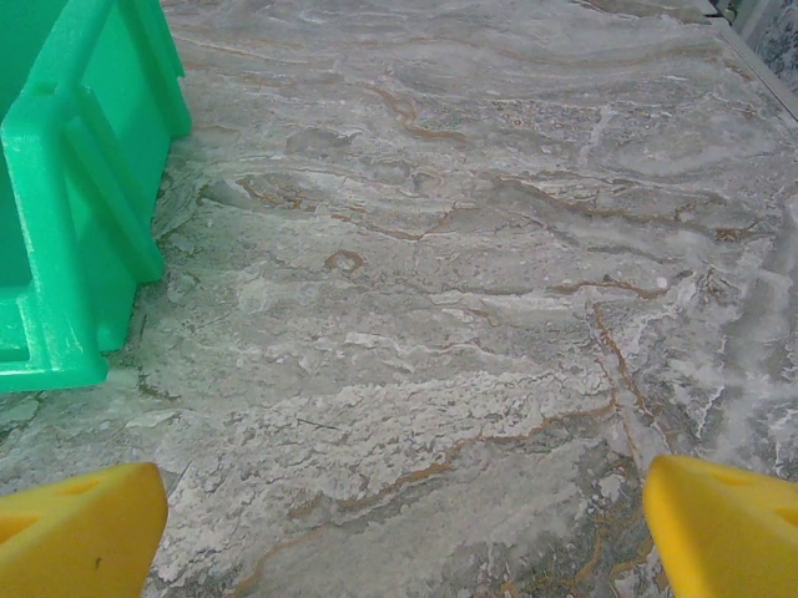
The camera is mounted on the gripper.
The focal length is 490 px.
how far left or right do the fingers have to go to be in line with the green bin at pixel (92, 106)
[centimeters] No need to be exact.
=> left 9
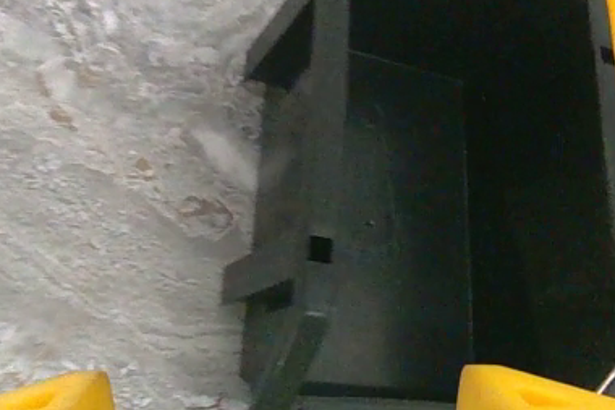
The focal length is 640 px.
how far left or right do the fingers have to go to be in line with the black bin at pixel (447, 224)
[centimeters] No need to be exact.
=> right 7
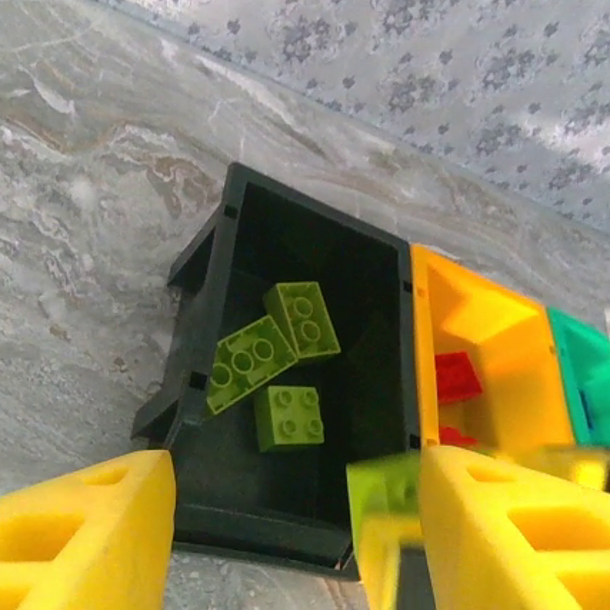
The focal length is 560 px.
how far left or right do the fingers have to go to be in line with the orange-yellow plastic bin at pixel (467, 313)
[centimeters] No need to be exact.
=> right 12
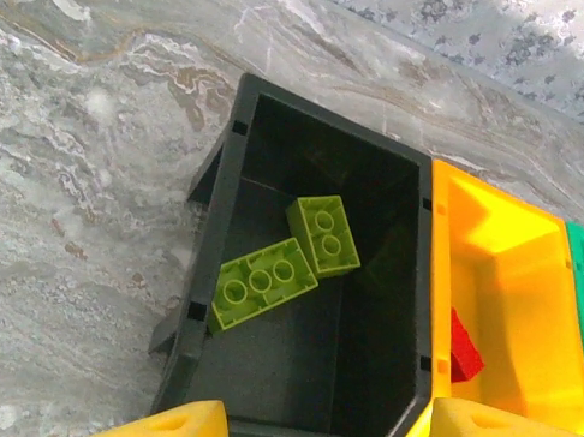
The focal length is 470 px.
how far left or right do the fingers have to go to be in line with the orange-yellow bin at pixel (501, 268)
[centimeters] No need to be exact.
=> right 13
